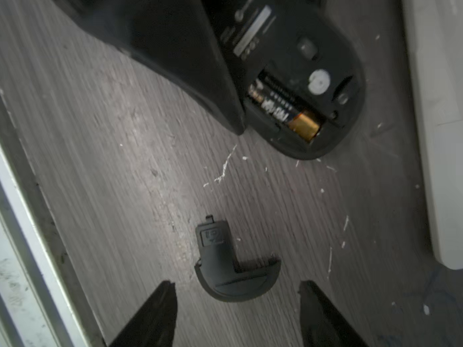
Do you know how far the fingertips are from the battery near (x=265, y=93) in cm? No need to be exact. Number only.
Answer:
9
